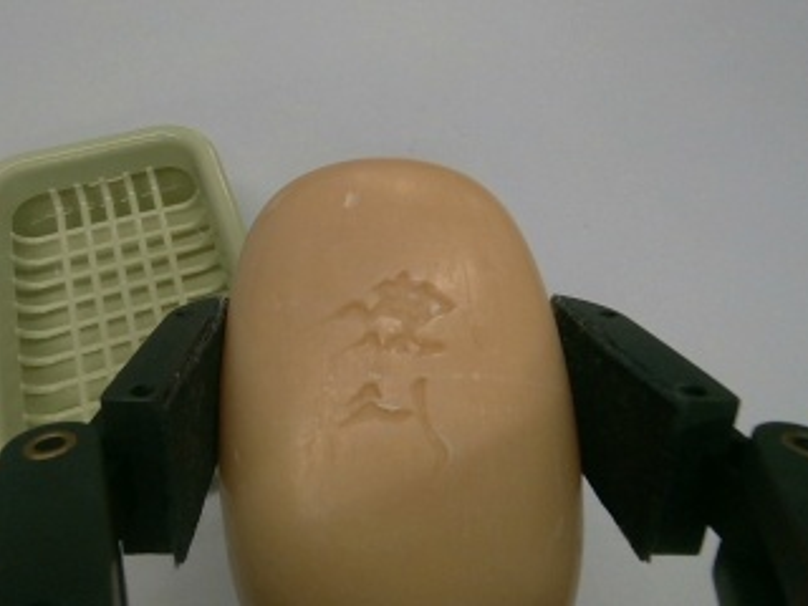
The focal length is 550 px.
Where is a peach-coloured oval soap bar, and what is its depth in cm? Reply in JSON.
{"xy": [400, 460], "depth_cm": 6.6}
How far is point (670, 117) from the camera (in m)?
0.261
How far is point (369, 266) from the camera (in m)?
0.076
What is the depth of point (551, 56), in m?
0.282
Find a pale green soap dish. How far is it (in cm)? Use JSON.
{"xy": [104, 233], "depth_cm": 19.4}
